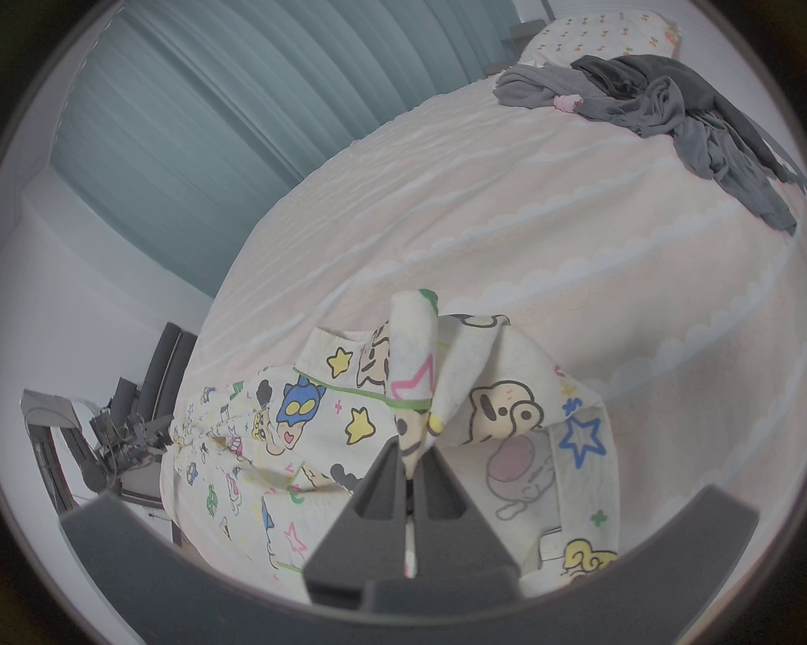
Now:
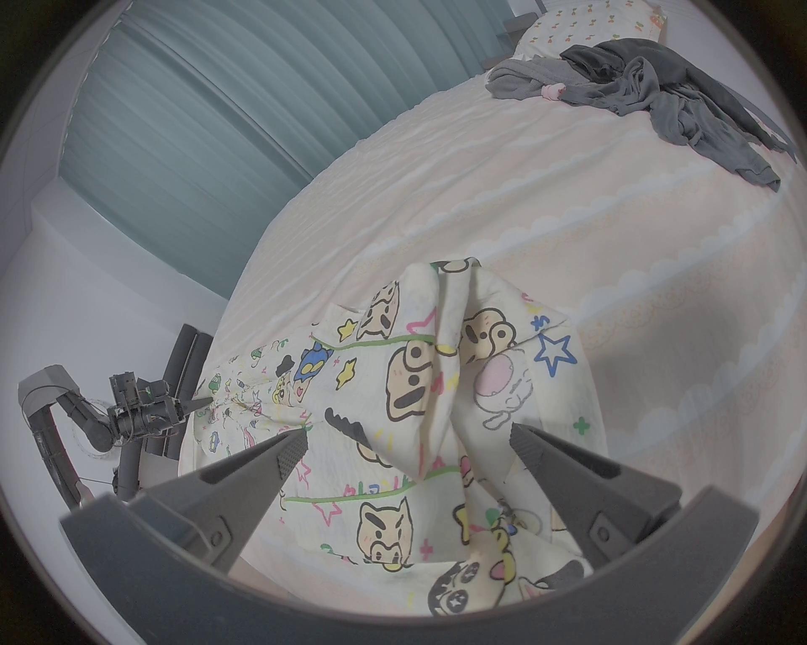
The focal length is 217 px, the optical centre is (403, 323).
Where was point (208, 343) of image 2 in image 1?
[190, 346]
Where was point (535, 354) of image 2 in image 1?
[561, 438]
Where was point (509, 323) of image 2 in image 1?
[537, 404]
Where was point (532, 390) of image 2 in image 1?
[553, 480]
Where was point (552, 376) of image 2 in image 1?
[578, 467]
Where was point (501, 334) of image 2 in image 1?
[525, 415]
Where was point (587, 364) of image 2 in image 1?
[615, 454]
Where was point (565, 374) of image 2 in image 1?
[592, 465]
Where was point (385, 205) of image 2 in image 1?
[381, 219]
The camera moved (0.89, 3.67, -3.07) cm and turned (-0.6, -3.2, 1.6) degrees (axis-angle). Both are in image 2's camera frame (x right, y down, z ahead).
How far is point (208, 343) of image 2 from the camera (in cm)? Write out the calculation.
In image 1: (190, 346)
Lens distortion: too large to triangulate
Estimated depth: about 166.7 cm
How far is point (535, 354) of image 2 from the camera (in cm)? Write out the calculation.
In image 1: (561, 438)
Lens distortion: too large to triangulate
Estimated depth: about 11.2 cm
